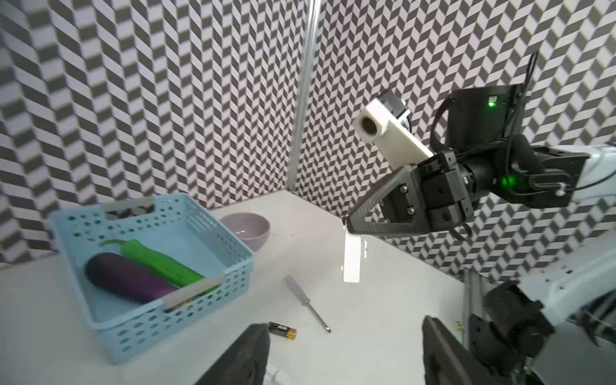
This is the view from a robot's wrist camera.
The camera's distance to the flat white battery cover at pixel <354, 260> comes out to 20 cm.
The z-distance from the camera to the thin screwdriver at pixel <307, 303> is 43 cm.
The distance from the camera to the spot at pixel <491, 34> minus the distance to the spot at pixel <172, 363> comes out to 21 cm.
Measured from the camera, the closer of the spot at pixel <168, 333> and the spot at pixel <544, 61> is the spot at pixel <168, 333>.
